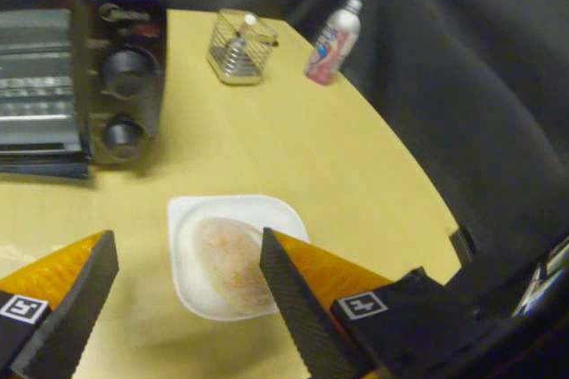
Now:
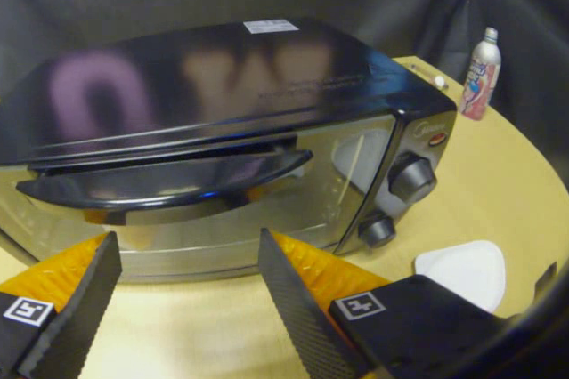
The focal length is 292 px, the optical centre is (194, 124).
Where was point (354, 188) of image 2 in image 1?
[56, 75]
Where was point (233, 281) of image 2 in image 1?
[0, 179]
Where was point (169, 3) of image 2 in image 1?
out of view
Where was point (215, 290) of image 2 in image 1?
out of view
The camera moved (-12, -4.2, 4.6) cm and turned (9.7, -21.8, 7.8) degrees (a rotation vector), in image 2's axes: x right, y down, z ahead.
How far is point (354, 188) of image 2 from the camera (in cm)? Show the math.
Same point in image 1: (56, 75)
Lens distortion: too large to triangulate
Depth ~ 15.7 cm
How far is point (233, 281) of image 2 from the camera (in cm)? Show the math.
Same point in image 1: (0, 179)
Lens distortion: too large to triangulate
Depth ~ 23.9 cm
